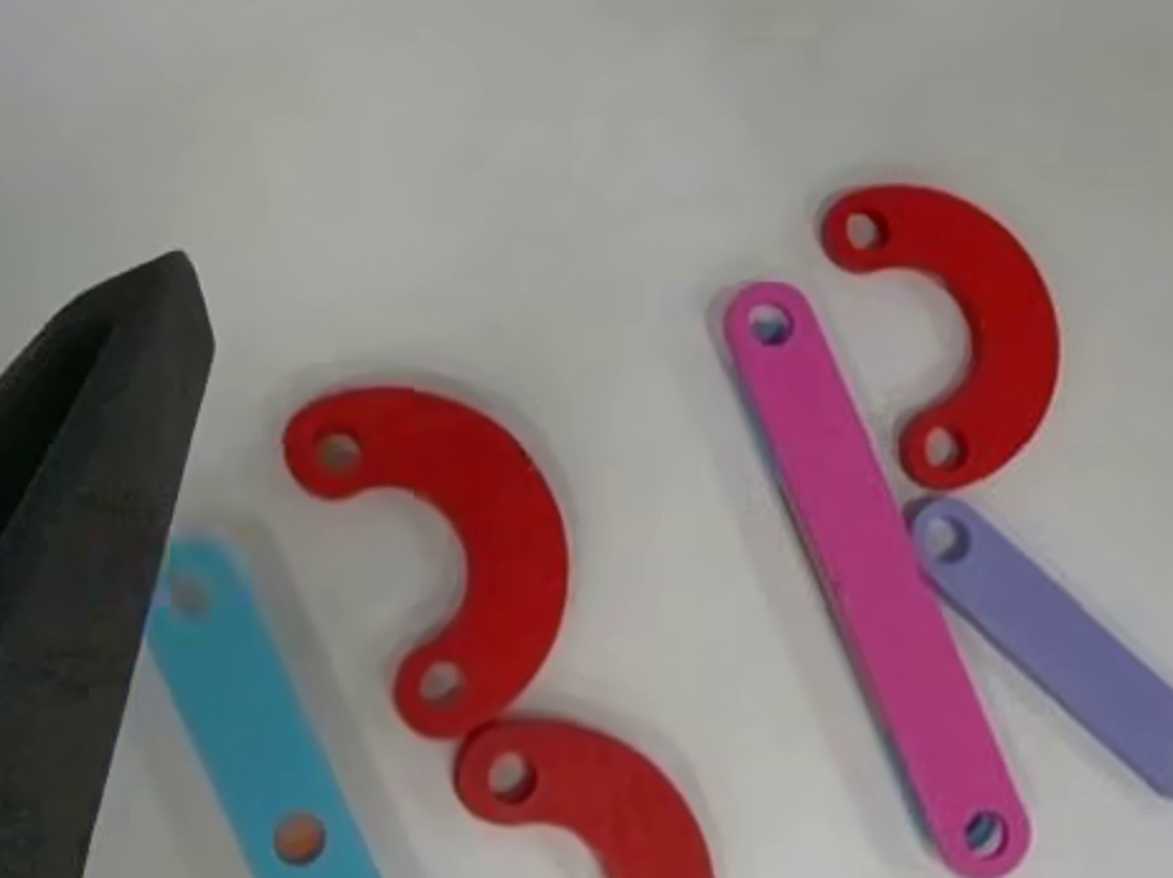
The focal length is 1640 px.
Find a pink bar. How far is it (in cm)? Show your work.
Location: (778, 341)
Opposite edges: (749, 285), (998, 877)
Size in pixels = √((998 − 749)² + (877 − 285)²) = 642 px
Real size ≈ 13.1 cm
Depth = focal length × real size ÷ size in pixels = 1640 × 13.1 ÷ 642 = 33.5 cm
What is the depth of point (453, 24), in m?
0.355
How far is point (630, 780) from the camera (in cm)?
32.2
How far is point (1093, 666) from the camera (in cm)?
34.8
